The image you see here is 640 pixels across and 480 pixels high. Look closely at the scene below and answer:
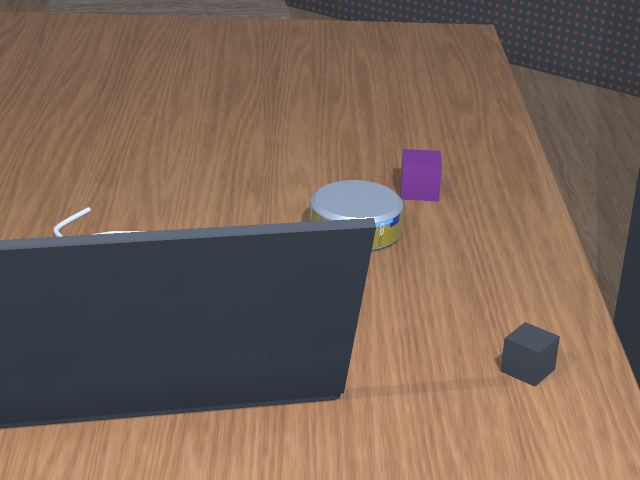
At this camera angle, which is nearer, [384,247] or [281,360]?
[281,360]

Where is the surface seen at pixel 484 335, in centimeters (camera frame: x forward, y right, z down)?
(101.5, 13.3, 7.7)

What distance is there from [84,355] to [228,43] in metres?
0.834

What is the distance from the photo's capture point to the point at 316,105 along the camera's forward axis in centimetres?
143.1

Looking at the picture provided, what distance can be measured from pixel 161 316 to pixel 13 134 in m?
0.583

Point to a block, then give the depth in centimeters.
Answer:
(529,354), 94.6 centimeters

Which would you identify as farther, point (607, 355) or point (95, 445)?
point (607, 355)

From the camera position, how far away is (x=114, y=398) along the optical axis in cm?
88.2

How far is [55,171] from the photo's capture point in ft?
4.125

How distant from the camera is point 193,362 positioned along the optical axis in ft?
2.837

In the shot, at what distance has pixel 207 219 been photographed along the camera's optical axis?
3.861ft

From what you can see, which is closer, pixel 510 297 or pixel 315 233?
pixel 315 233

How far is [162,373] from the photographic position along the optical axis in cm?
86.9

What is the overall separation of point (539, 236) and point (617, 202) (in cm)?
157.4

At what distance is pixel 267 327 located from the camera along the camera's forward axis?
848 millimetres

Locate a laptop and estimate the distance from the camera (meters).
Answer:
(178, 319), 0.825 meters

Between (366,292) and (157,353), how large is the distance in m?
0.267

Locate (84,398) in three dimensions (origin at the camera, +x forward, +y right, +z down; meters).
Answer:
(0.876, -0.165, 0.111)

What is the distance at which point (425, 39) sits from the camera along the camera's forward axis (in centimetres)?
164.1
